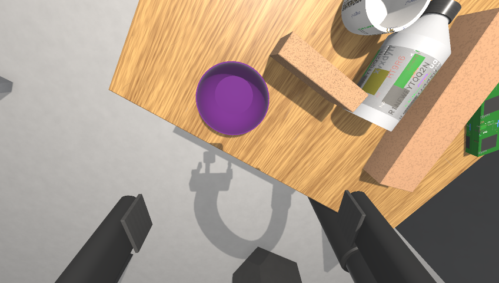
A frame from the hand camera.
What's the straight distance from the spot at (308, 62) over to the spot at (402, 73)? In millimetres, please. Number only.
107
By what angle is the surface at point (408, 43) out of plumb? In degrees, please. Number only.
39
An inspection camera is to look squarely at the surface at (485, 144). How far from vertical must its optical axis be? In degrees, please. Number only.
0
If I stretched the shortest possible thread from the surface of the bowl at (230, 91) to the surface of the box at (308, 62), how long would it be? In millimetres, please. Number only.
25
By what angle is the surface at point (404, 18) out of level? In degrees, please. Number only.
89
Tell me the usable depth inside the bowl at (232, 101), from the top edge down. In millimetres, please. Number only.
36
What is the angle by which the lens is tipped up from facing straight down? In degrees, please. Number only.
23
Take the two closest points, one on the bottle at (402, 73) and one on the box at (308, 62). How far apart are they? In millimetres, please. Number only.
7
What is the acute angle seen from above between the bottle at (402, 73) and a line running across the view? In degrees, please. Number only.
66
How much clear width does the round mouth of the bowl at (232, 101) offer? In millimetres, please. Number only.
87
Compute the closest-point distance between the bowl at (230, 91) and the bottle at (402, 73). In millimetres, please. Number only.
102
